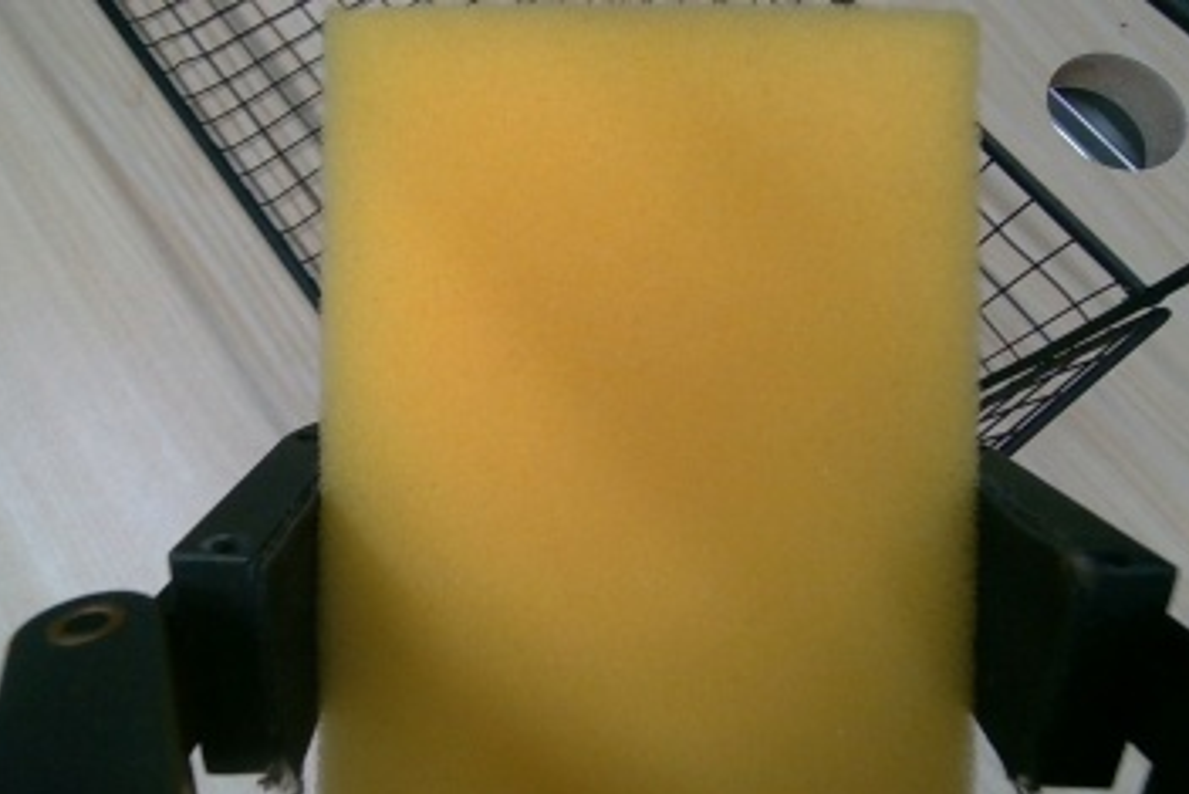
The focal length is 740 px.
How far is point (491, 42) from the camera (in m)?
0.069
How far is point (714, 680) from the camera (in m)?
0.072
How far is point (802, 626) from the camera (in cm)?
7.2
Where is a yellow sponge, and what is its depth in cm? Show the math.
Position in the image: (650, 461)
Edges: (326, 407), (974, 414)
Apparent size = √((974 - 326)² + (414 - 407)²) = 648 px
Real size ≈ 6.5 cm
Depth = focal length · real size / apparent size = 740 · 6.5 / 648 = 7.4 cm
